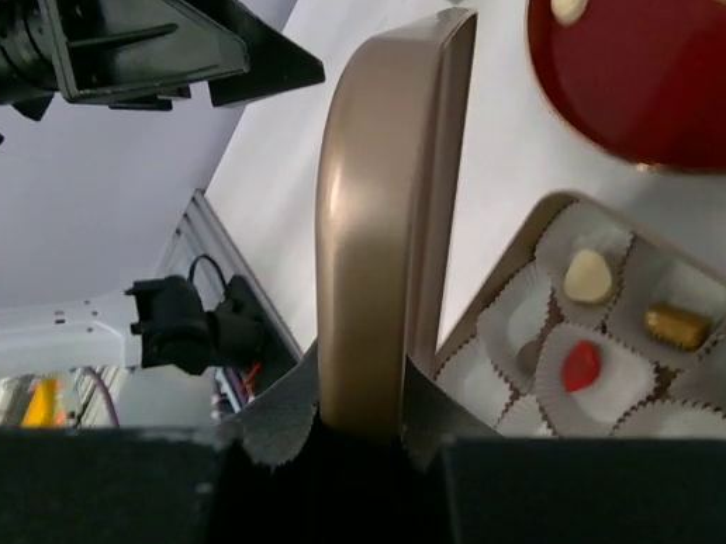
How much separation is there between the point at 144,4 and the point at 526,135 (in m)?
0.291

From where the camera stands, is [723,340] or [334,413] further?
[723,340]

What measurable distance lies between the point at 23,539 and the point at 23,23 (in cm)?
33.2

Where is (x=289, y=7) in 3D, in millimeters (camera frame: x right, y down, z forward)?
(-102, -365, 754)

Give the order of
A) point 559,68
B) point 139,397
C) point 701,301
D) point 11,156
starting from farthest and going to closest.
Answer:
point 139,397
point 11,156
point 559,68
point 701,301

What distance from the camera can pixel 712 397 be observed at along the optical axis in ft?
0.934

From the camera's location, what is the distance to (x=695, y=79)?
1.109ft

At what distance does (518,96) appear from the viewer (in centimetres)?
43.8

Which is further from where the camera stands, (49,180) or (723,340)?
(49,180)

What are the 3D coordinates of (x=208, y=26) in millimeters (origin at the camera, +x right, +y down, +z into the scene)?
(-67, -107, 237)

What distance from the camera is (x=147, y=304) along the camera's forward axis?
0.546 m

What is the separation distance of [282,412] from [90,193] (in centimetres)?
78.6

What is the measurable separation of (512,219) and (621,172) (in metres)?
0.086

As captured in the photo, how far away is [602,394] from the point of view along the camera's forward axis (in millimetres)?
343

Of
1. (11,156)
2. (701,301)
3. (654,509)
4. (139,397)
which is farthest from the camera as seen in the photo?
(139,397)

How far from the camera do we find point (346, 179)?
0.073 meters

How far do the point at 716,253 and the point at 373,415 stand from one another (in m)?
0.311

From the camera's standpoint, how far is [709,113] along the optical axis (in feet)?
1.078

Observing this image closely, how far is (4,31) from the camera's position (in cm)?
29.4

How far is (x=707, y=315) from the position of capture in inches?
12.04

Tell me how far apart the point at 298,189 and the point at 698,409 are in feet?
1.552

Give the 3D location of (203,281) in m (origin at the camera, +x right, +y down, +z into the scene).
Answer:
(-0.223, 0.014, 0.774)

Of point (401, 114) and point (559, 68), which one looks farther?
point (559, 68)
